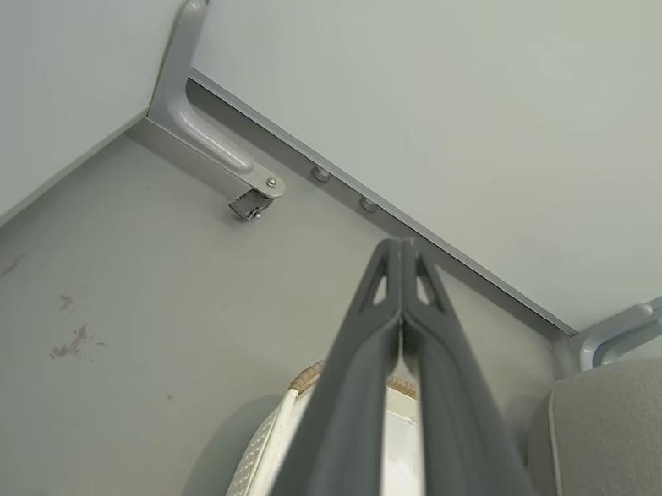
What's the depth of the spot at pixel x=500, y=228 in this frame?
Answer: 28.4 in
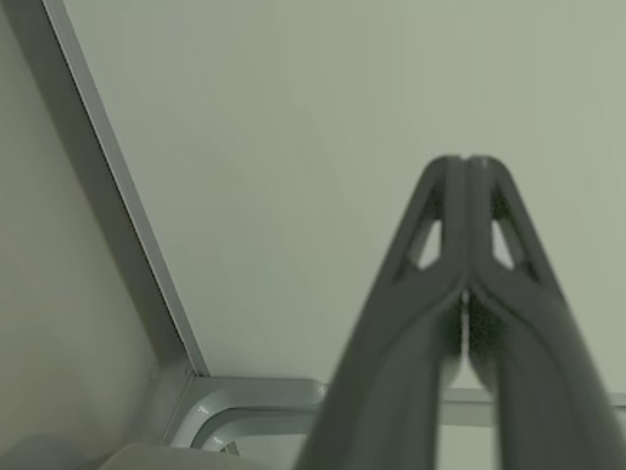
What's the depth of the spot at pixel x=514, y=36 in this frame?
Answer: 22.9 in
